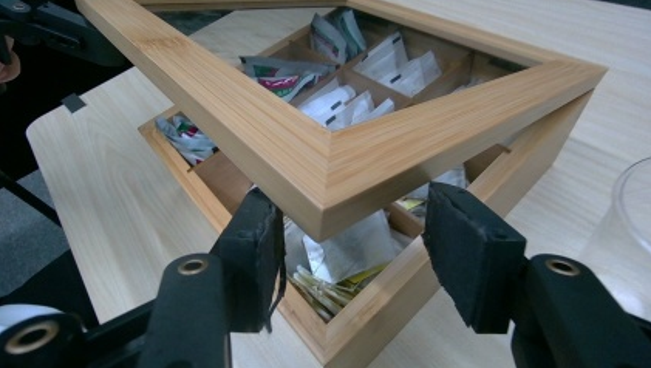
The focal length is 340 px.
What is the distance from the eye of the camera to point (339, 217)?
75 mm

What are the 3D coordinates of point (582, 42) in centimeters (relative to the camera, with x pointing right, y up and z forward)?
(27.3, 15.1, 35.4)

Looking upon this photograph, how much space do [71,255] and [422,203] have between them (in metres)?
0.382

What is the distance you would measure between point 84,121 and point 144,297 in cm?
28.6

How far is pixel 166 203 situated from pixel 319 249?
187mm

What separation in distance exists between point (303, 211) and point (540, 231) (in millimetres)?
225

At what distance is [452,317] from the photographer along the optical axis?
210 mm

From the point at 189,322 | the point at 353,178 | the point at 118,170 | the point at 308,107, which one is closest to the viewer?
the point at 189,322

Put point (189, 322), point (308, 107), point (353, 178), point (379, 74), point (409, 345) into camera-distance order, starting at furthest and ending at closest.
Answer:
point (379, 74)
point (308, 107)
point (409, 345)
point (353, 178)
point (189, 322)

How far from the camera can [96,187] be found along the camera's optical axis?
0.340m

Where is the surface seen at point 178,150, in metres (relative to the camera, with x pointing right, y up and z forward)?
(-0.106, 0.024, 0.243)

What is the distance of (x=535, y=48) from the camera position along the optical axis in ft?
0.750

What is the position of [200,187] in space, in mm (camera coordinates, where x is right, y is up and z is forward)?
(-79, -2, 211)

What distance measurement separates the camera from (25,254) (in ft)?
3.662

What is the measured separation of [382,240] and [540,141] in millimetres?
110

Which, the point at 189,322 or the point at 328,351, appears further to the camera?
the point at 328,351

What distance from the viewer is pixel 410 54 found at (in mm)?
290

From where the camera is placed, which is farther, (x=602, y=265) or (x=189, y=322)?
(x=602, y=265)

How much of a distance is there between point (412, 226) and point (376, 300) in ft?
0.154

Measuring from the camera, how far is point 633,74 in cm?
31.2

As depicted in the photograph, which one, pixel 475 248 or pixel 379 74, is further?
pixel 379 74

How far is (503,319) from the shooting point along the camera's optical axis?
0.233 feet

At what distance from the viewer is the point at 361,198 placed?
0.077 meters
